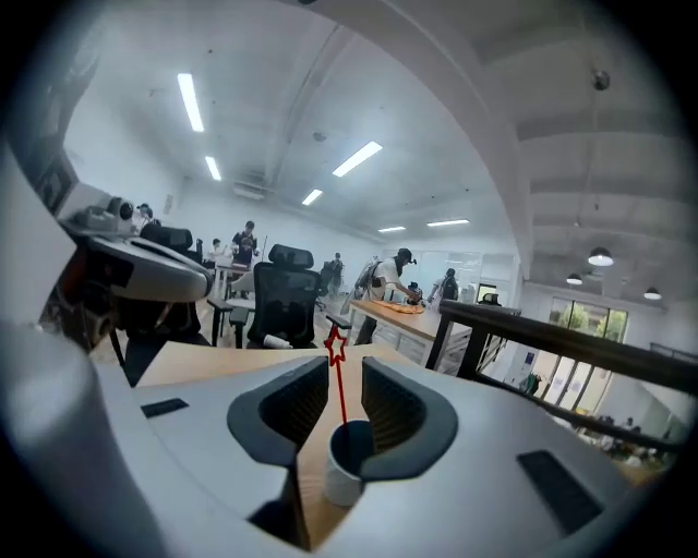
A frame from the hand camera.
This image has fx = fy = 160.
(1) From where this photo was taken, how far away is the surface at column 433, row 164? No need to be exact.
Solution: 3.1 meters.
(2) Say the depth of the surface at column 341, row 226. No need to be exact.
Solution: 6.5 meters.
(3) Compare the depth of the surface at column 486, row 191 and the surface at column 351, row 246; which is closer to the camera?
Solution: The surface at column 486, row 191.
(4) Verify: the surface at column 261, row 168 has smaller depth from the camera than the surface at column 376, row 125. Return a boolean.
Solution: False
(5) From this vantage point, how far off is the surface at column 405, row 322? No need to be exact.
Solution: 1.3 meters.
